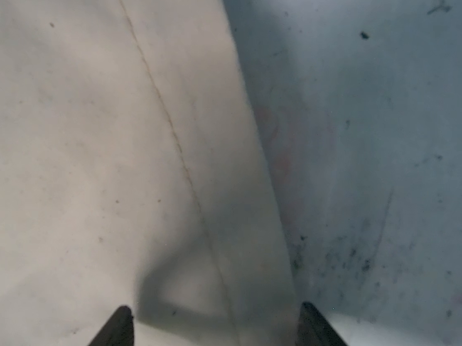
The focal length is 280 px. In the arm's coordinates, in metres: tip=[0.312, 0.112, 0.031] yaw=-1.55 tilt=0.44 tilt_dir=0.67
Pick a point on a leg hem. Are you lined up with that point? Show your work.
Leg hem: pixel (254, 157)
Going straight down, the gripper lands at: (215, 298)
Error right in the picture ≈ 0.014 m
Error up in the picture ≈ 0.050 m
Picture right, in the arm's axes = (cos(yaw), sin(yaw)) = (cos(-1.55), sin(-1.55)) = (0.021, -1.000)
Picture up, in the arm's axes = (-sin(yaw), cos(yaw)) = (1.000, 0.021)
Move = error right × picture right + error up × picture up = 0.014 × (0.021, -1.000) + 0.050 × (1.000, 0.021) = (0.050, -0.013) m
Goal = tip + move = (0.312, 0.112) + (0.050, -0.013) = (0.362, 0.099) m
Length of the move = √(0.050² + (-0.013)²) = 0.052 m
Lined up (within 0.02 m)? 0.052 ≥ 0.02, so no
